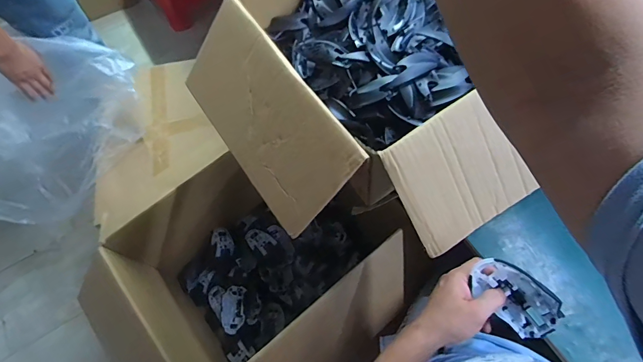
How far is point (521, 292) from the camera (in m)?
0.446
